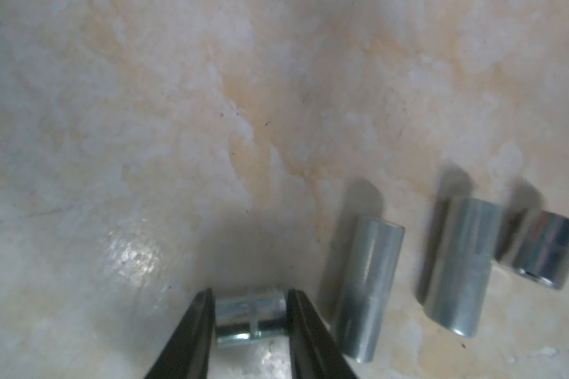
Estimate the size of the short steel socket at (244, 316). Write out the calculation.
True span ≈ 2.6 cm
Opposite edges: (215, 321), (286, 311)
Span in the image = √((286 - 215)² + (321 - 311)²) = 72 px
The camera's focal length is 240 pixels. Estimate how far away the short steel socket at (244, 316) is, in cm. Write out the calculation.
Depth = focal length × true span / span in the image = 240 × 2.6 / 72 = 8.7 cm
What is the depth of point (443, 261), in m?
0.10
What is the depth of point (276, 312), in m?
0.09
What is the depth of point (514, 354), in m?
0.11
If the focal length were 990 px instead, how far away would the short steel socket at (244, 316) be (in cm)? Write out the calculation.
Depth = focal length × true span / span in the image = 990 × 2.6 / 72 = 35.8 cm
